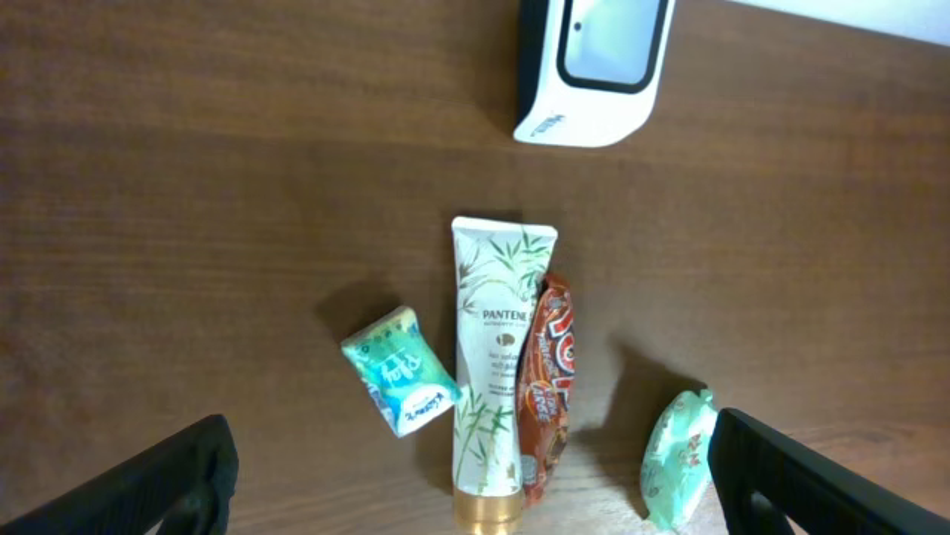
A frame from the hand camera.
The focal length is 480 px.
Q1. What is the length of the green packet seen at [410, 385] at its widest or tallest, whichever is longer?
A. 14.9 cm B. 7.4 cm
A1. B

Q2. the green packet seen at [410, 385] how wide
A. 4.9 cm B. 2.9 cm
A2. A

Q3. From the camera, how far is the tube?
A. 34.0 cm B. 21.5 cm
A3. A

